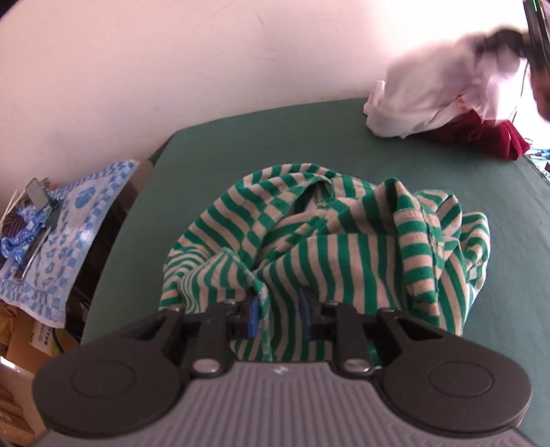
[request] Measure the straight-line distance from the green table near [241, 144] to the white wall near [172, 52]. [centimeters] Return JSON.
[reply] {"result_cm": 30.9}
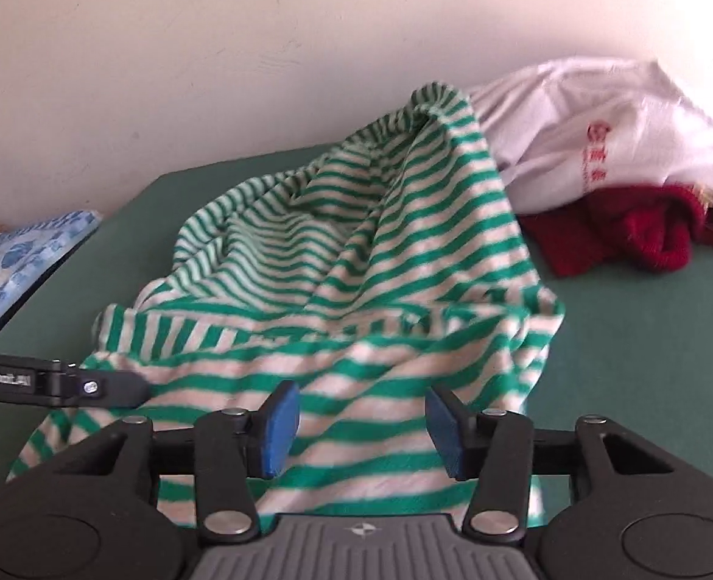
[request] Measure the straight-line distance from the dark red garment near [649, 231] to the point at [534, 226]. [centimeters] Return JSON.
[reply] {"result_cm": 8.7}
